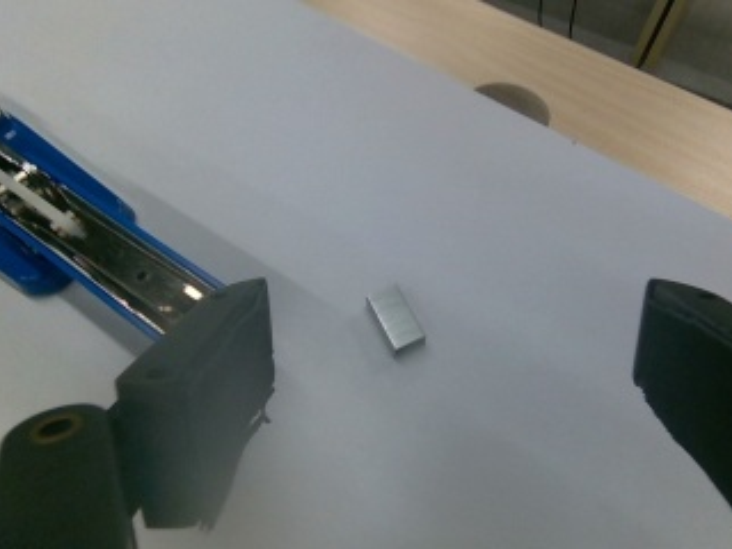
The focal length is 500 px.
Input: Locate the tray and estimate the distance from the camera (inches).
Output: not found
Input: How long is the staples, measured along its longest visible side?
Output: 0.9in
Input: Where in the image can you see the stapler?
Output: [28, 229]
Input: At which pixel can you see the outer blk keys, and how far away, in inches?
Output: not in the image
